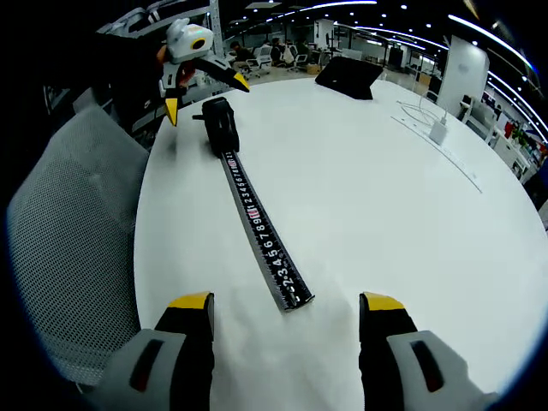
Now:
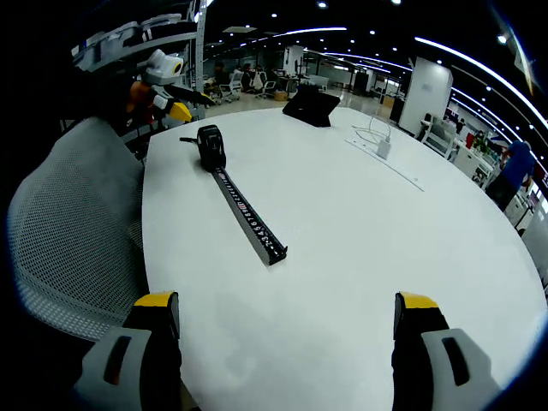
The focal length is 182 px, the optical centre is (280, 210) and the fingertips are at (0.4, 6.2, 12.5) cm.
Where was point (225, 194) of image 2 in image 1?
[231, 185]
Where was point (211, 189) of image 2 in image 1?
[219, 179]
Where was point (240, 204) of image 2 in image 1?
[245, 196]
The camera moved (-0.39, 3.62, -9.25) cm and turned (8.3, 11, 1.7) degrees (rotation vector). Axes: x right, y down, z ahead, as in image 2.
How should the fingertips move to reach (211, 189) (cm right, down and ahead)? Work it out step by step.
In image 1: (219, 179)
Lens distortion: small
Corrected for the turn = (219, 179) rotated by (-8.3, -11, -1.7) degrees = (177, 207)
Shift in x = 177 - 211 = -34 px
Pixels from centre = 177 - 280 = -103 px
Depth = (focal length × move right - pixels from centre × move ahead) / shift = (182 × (-0.39) - (-103) × (-9.25)) / (-34) = (-70.98 - 952.75) / (-34) = -1023.73 / (-34) = 30.1 cm
Right of the camera ≈ -12.0 cm
Down from the camera ≈ -3.6 cm
Offset = (right, down, depth) - fingertips = (-12.0, -3.6, 30.1) - (0.4, 6.2, 12.5) = (-12.4, -9.8, 17.6) cm
If I closed now, would that point be between the fingertips? no
